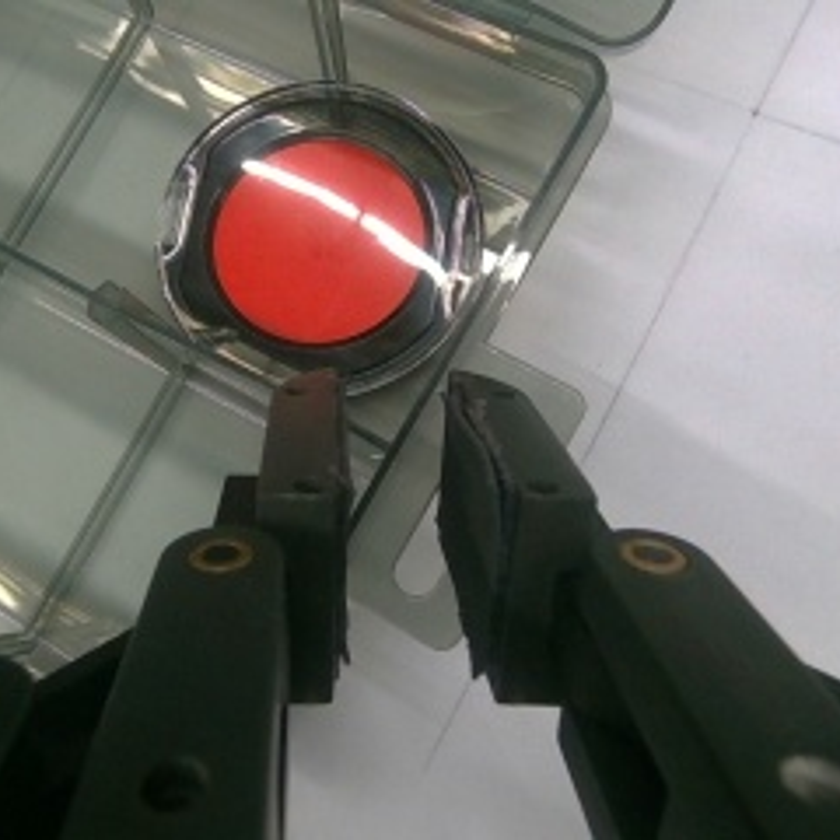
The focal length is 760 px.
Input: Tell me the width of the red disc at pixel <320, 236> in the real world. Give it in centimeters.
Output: 3.8 cm
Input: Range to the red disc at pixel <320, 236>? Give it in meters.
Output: 0.138 m
